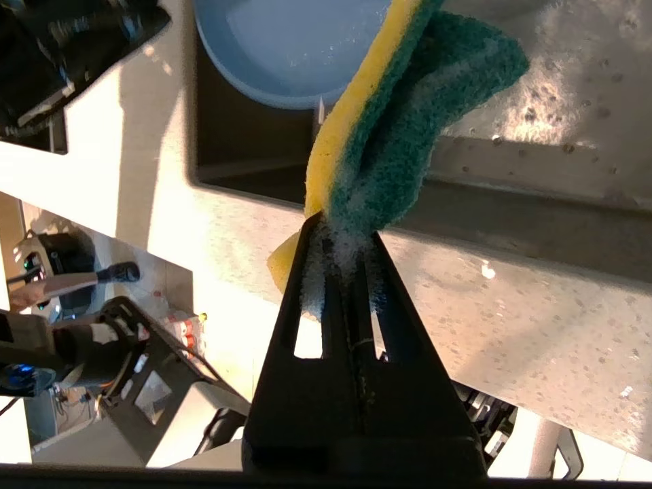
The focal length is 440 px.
**Question:** What's the camera depth reading for pixel (528, 210)?
**Answer:** 423 millimetres

**Question:** What's the camera depth reading for pixel (419, 295)?
**Answer:** 334 millimetres

**Question:** What's the camera depth reading for pixel (583, 70)?
**Answer:** 412 millimetres

**Question:** What's the camera depth reading for pixel (389, 178)?
**Answer:** 104 millimetres

**Question:** What's the camera depth reading for pixel (197, 77)?
**Answer:** 448 millimetres

**Question:** What's the camera depth reading for pixel (587, 309)?
**Answer:** 270 millimetres

